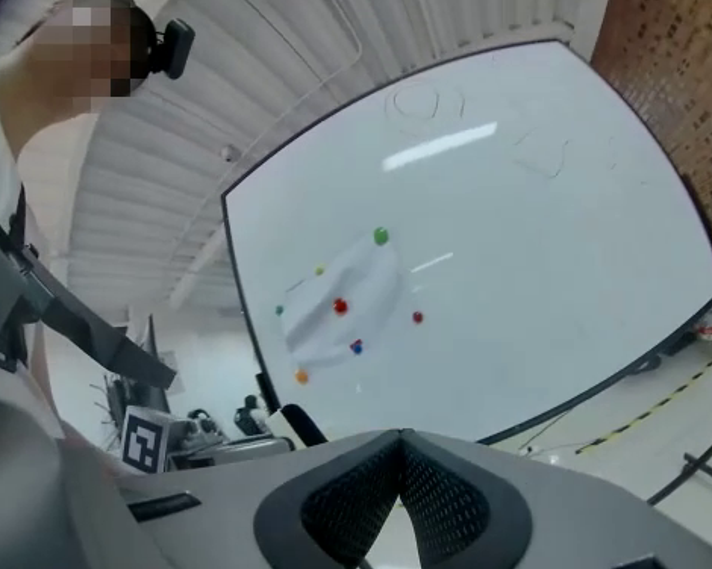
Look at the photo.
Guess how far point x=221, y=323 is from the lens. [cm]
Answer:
402.1 cm
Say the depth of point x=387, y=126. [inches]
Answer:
20.8 in
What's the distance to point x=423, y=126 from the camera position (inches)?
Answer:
19.2 in
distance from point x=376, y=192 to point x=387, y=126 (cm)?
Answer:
20.3 cm
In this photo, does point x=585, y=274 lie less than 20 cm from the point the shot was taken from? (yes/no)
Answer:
no
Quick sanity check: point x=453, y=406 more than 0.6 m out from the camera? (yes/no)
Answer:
no
